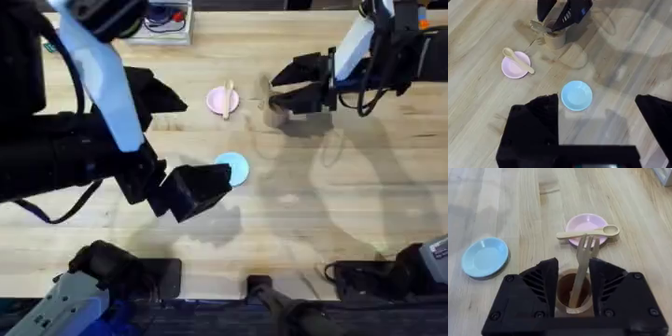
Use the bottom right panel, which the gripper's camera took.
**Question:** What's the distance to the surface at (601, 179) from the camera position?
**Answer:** ~0.413 metres

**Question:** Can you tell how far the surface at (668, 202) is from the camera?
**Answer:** ~0.353 metres

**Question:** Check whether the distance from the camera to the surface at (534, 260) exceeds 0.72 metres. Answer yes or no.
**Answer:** No

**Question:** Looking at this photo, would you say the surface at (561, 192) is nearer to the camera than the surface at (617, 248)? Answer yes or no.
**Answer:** No

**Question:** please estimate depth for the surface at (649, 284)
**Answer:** ~0.268 metres

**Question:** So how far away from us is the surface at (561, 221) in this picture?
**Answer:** ~0.358 metres

